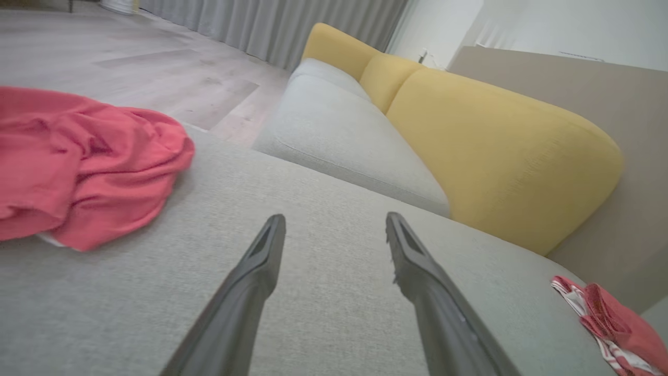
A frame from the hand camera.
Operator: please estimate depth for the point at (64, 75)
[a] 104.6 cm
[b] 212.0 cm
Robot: a
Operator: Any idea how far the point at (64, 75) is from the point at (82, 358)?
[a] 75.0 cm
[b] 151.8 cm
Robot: b
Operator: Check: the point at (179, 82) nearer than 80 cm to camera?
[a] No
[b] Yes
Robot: a
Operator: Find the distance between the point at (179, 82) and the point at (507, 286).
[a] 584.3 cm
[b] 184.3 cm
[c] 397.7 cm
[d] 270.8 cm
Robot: b
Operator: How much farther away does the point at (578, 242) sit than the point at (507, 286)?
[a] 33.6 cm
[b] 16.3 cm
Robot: a
